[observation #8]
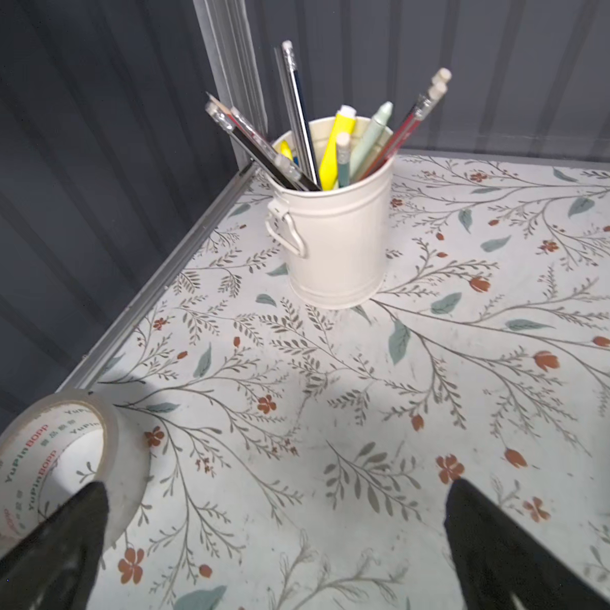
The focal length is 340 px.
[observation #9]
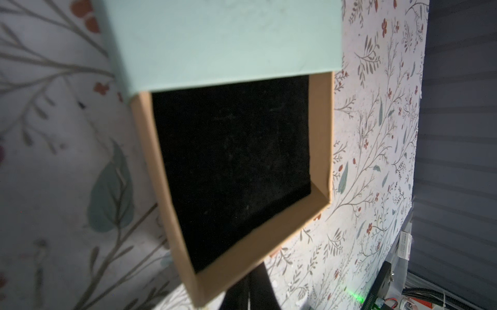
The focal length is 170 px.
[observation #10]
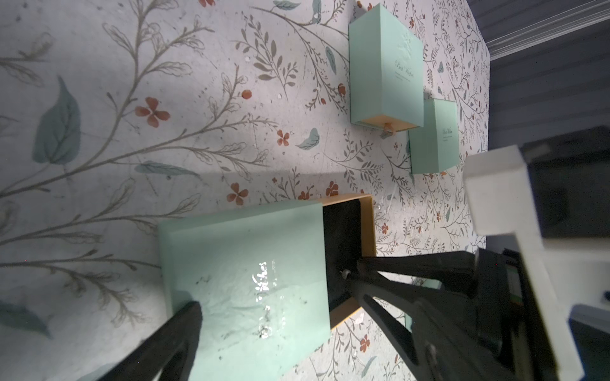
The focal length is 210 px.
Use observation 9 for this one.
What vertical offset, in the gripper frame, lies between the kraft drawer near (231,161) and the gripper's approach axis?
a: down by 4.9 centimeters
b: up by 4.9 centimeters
b
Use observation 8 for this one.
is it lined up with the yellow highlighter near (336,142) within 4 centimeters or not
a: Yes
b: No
b
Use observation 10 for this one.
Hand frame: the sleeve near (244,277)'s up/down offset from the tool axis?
Up by 0.5 centimeters
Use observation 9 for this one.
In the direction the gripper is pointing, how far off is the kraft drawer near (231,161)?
0.9 centimeters
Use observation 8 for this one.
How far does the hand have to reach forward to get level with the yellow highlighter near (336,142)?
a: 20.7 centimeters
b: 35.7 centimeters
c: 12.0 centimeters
a
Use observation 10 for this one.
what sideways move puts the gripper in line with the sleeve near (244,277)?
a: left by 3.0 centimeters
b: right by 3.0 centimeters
a
